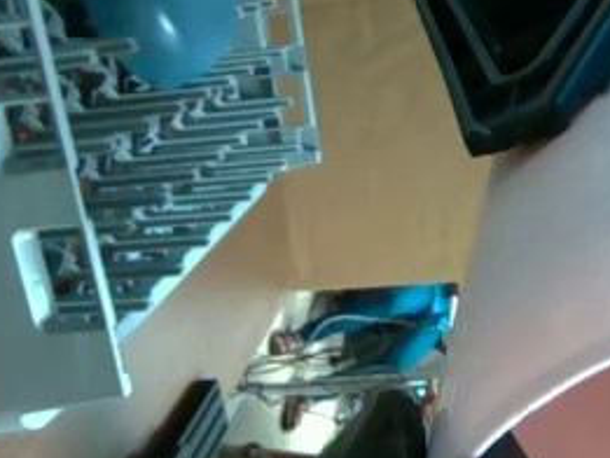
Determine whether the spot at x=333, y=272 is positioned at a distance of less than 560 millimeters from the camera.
no
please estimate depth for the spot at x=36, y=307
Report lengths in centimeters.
Depth: 46.1 centimeters.
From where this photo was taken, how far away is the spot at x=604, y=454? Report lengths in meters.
I'd say 0.129 meters.
